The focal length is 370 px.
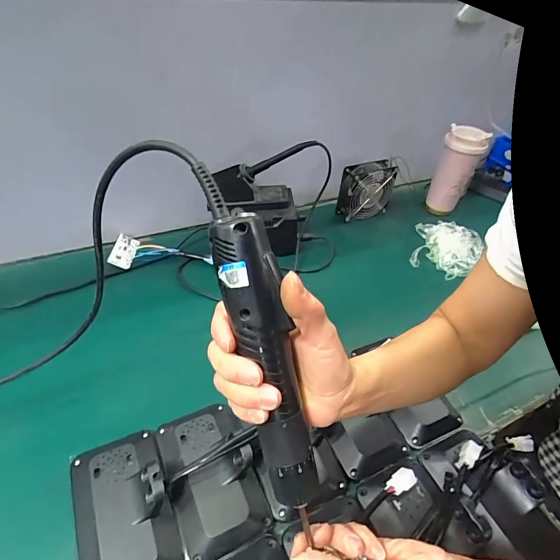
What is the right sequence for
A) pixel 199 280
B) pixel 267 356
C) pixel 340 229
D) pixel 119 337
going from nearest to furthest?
pixel 267 356 < pixel 119 337 < pixel 199 280 < pixel 340 229

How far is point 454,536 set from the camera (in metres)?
0.366

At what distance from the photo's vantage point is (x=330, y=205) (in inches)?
35.22

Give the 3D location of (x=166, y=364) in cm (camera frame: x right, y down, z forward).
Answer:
(-17.0, 12.6, 55.7)

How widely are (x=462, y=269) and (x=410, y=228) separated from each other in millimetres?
161

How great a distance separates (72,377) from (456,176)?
32.20 inches

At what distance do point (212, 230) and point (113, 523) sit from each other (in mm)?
325

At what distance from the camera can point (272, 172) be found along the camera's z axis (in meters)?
0.695

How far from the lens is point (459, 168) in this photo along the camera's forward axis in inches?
31.37

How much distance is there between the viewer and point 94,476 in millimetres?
403

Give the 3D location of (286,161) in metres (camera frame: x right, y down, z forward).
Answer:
(0.012, -0.215, 0.675)

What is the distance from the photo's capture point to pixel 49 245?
0.755m

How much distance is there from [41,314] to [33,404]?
0.170 metres

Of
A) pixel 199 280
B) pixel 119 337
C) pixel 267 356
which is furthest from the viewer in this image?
pixel 199 280

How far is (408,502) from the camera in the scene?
0.403 m

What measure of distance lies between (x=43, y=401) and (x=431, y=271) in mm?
687

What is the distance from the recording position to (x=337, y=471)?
0.432 metres

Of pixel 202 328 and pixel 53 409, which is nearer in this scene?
pixel 53 409

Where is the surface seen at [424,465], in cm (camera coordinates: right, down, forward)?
(17.2, 22.1, 44.4)

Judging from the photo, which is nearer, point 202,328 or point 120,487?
point 120,487

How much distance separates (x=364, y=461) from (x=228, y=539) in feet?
0.568

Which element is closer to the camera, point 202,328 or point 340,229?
point 202,328

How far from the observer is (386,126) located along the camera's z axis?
85.0cm
